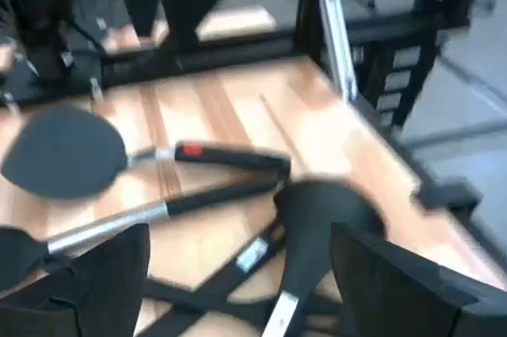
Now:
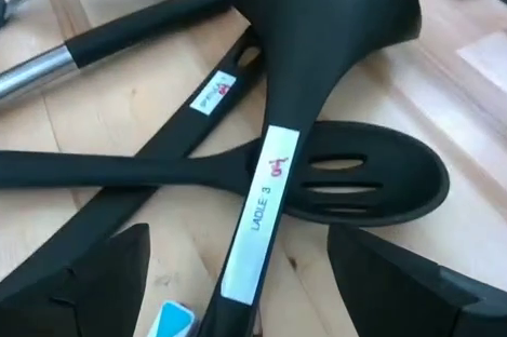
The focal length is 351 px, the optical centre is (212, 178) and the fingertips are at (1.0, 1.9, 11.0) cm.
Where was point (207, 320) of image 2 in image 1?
out of view
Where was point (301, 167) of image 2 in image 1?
[299, 318]
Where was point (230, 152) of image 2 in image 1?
[256, 304]
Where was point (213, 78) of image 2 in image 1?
[253, 243]
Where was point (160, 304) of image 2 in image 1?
out of view
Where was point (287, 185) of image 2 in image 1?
[286, 332]
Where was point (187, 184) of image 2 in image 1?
[226, 313]
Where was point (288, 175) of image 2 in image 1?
[287, 327]
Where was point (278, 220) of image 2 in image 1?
out of view
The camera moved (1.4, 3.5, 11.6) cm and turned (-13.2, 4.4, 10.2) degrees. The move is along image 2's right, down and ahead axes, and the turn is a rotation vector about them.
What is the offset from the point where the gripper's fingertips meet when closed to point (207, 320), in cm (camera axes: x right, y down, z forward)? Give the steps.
In image 1: out of view, so can't triangulate
Depth ≈ 11.9 cm
Right of the camera = (x - centre x) * depth / focal length = (207 - 212) * 11.9 / 351 = -0.2 cm
Down from the camera = (y - centre y) * depth / focal length = (320 - 178) * 11.9 / 351 = 4.8 cm
From the fingertips = (right, down, depth) - fingertips = (-0.2, 4.8, 11.9) - (1.0, 1.9, 11.0) = (-1.2, 2.9, 0.9) cm
Is that point where the fingertips would close? no
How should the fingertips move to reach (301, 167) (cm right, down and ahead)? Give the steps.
In image 1: (299, 318)
Lens distortion: small
With the camera's turn undone = (299, 318) rotated by (13.2, -4.4, -10.2) degrees = (282, 216)
Parallax in y = 216 - 167 = 49 px
Pixels from centre = 216 - 178 = 38 px
Depth = (focal length * move down - pixels from centre * move ahead) / parallax = (351 * 3.5 - 38 * 11.6) / 49 = (1228.5 - 440.8) / 49 = 787.7 / 49 = 16.1 cm
Right of the camera = (x - centre x) * depth / focal length = (301 - 212) * 16.1 / 351 = 4.1 cm
Down from the camera = (y - centre y) * depth / focal length = (167 - 178) * 16.1 / 351 = -0.5 cm
From the fingertips = (right, down, depth) - fingertips = (4.1, -0.5, 16.1) - (1.0, 1.9, 11.0) = (3.1, -2.4, 5.1) cm
Is that point where the fingertips would close? no
